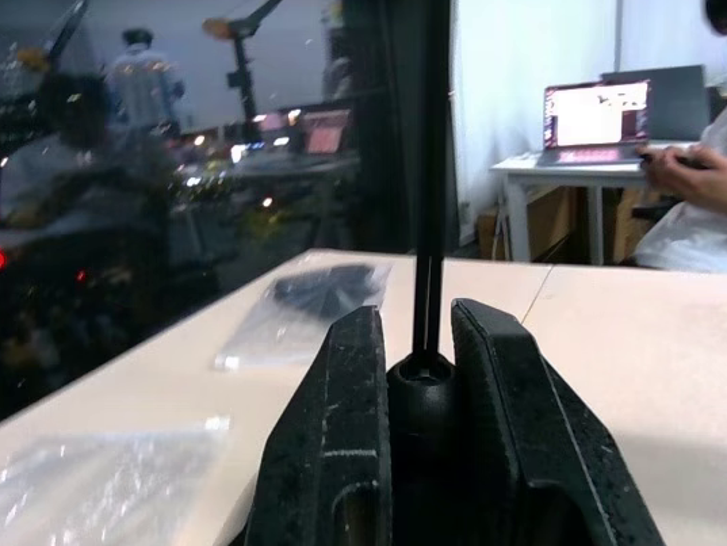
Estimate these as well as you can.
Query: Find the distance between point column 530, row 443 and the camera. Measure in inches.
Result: 2.4 inches
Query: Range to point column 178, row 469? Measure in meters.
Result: 0.401 meters
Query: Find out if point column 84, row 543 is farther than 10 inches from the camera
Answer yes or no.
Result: yes
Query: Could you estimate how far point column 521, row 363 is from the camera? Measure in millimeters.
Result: 74 millimeters
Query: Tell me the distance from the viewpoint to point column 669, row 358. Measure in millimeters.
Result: 469 millimeters
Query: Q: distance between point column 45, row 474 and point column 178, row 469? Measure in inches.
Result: 4.3 inches
